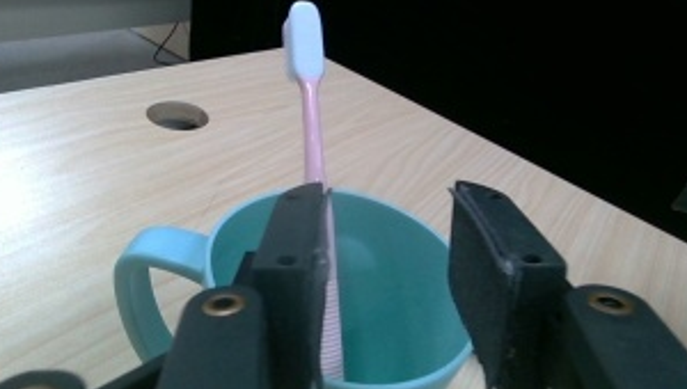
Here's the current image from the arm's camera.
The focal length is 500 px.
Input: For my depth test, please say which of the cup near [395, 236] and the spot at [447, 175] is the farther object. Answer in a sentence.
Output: Between the spot at [447, 175] and the cup near [395, 236], the one that lies farther from the camera is the spot at [447, 175].
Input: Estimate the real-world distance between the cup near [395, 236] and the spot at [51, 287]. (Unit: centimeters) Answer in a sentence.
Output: The distance separating the cup near [395, 236] and the spot at [51, 287] is roughly 17.2 cm.
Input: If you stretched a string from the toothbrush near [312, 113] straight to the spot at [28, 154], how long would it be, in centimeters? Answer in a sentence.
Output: From the toothbrush near [312, 113] to the spot at [28, 154] it is 23.6 cm.
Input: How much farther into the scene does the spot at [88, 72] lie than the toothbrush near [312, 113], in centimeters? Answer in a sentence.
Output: Measured from the camera, the spot at [88, 72] sits behind the toothbrush near [312, 113] by 152.2 cm.
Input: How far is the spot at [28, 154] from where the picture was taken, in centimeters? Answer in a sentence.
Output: Along the camera's viewing axis, the spot at [28, 154] is 31.8 cm out.
